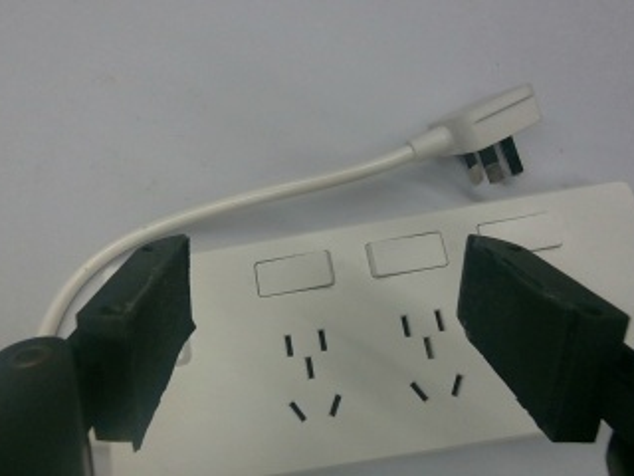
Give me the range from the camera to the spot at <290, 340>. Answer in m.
About 0.160m from the camera.
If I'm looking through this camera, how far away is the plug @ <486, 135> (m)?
About 0.172m.
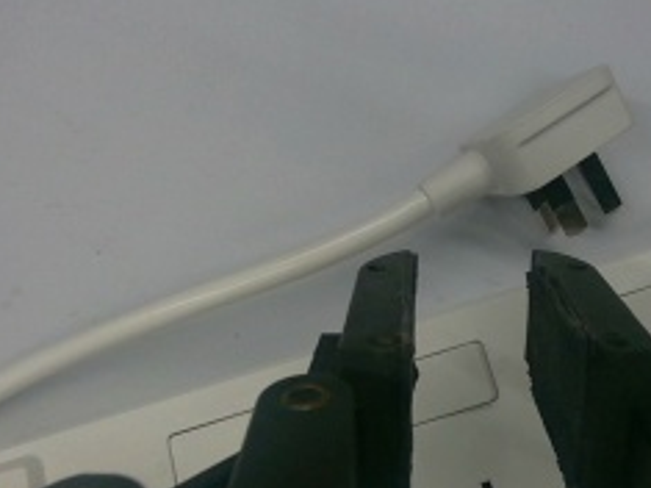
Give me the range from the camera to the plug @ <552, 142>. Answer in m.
About 0.130m from the camera.
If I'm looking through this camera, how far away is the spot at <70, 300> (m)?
About 0.181m.
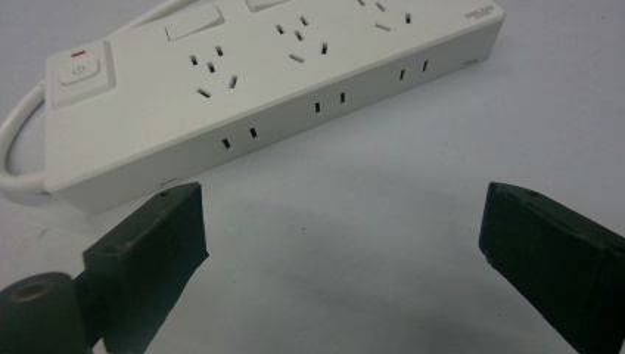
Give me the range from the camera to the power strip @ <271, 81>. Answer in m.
About 0.138m from the camera.
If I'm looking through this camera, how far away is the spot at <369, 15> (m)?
About 0.153m.
